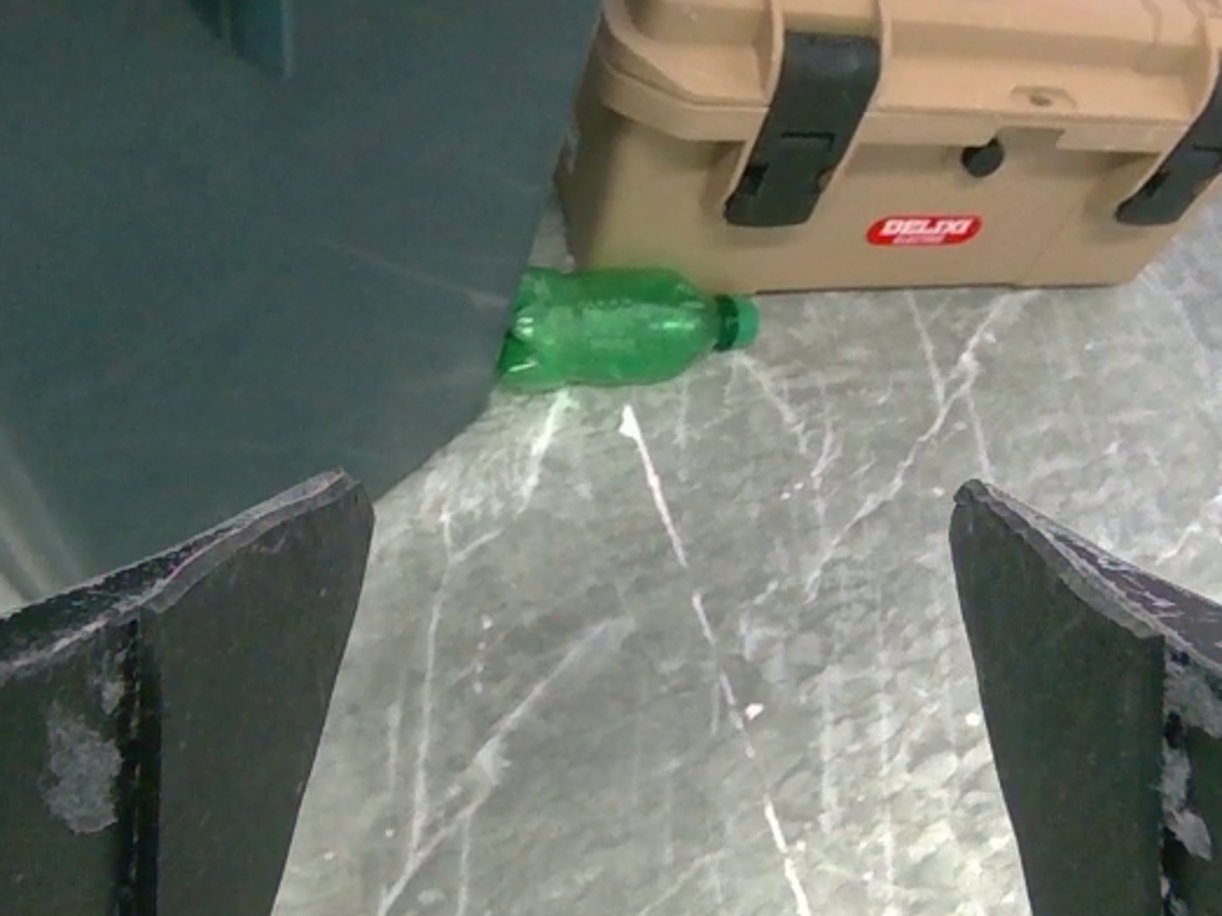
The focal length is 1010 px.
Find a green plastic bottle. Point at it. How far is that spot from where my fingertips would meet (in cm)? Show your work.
Where the fingertips would meet: pixel (656, 496), depth ≈ 14.9 cm
Green plastic bottle: pixel (615, 325), depth ≈ 52.8 cm
Ahead = object depth - fingertip depth = 52.8 - 14.9 = 37.9 cm
Right of the fingertips ≈ -3.7 cm
Down from the fingertips ≈ -4.5 cm
Distance = √(ahead² + right² + down²) = √(37.9² + (-3.7)² + (-4.5)²) = 38.3 cm
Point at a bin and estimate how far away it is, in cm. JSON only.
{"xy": [146, 66], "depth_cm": 19.7}
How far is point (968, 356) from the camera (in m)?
0.649
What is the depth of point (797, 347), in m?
0.614
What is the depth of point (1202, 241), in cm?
80.2
